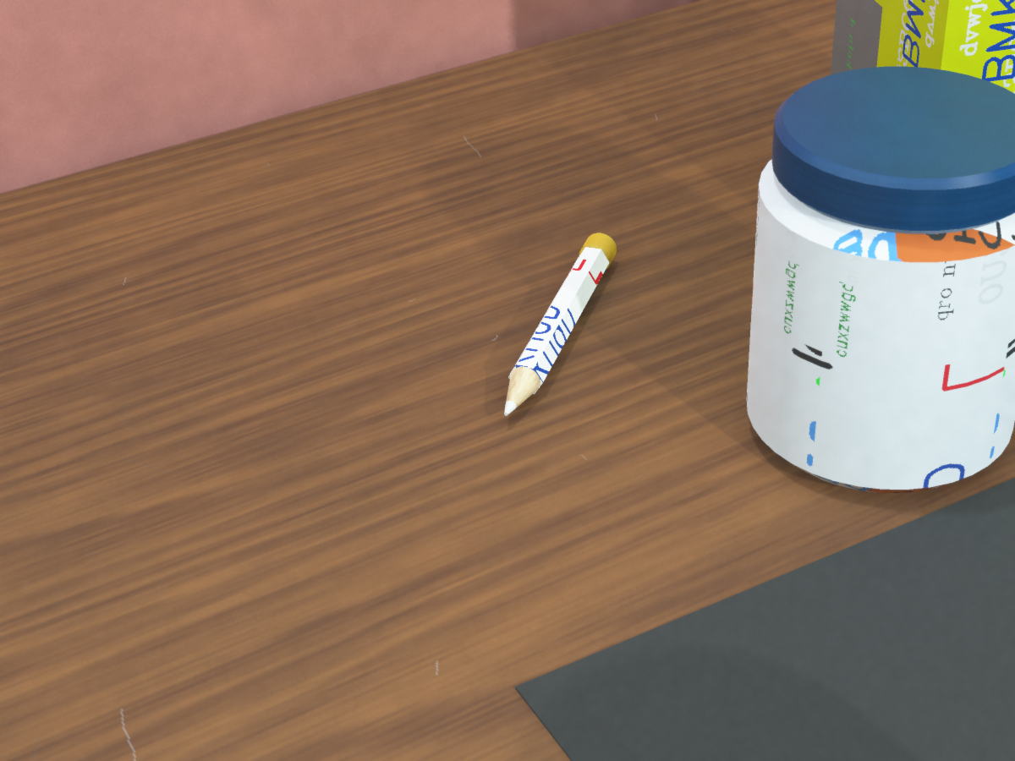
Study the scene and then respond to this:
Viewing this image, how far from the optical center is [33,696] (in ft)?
1.293

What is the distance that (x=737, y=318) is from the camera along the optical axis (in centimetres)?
51.9

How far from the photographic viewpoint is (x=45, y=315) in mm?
535

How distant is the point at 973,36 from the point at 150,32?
12.06 inches

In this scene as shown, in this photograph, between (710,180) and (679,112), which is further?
(679,112)

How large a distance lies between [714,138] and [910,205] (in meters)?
0.235

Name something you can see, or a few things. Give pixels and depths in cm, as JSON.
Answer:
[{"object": "jar", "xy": [886, 279], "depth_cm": 40.2}]

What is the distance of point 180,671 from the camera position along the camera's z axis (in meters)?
0.399

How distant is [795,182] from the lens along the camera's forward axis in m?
0.410

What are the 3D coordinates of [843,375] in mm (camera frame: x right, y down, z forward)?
(85, -1, 422)

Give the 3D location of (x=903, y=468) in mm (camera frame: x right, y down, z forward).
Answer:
(103, 23, 433)

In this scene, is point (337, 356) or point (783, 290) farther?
point (337, 356)

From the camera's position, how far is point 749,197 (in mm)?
583

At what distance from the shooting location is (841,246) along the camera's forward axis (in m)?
0.403

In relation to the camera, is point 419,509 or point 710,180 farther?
point 710,180

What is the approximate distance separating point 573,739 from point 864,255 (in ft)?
0.441

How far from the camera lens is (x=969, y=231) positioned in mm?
400

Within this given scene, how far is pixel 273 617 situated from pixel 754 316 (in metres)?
0.150
